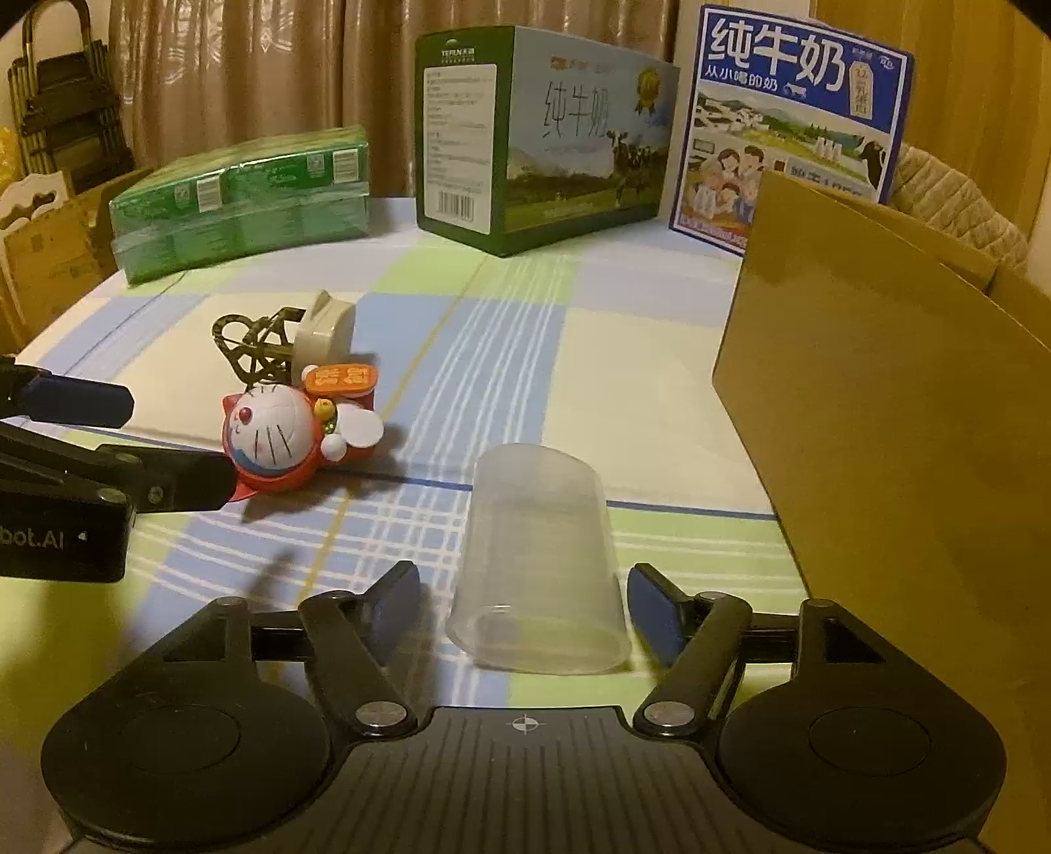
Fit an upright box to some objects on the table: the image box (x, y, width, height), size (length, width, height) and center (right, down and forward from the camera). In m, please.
1. translucent plastic cup: [446, 444, 184, 231]; [0.063, 0.047, 0.043]; [0.005, 0.043, 0.148] m

